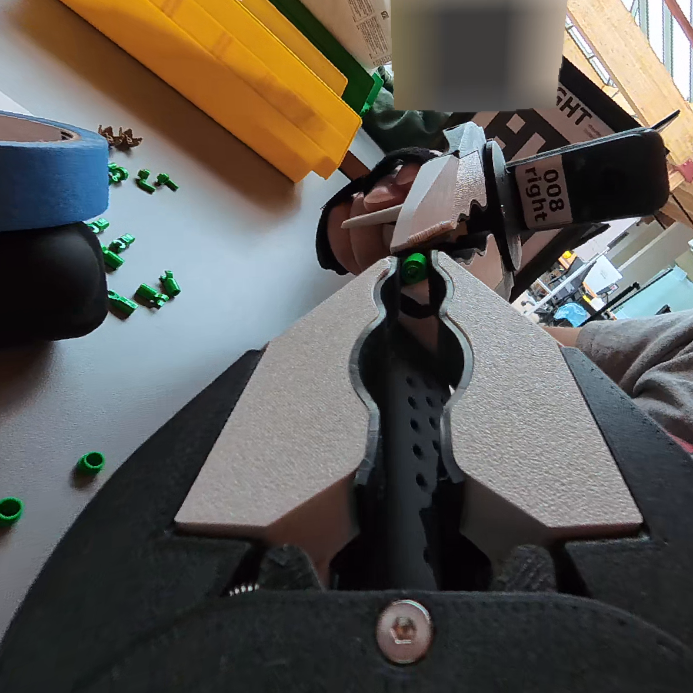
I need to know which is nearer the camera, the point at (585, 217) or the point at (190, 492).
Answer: The point at (190, 492)
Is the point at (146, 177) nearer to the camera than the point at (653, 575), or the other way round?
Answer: The point at (653, 575)
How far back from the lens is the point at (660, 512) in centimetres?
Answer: Roughly 6 cm
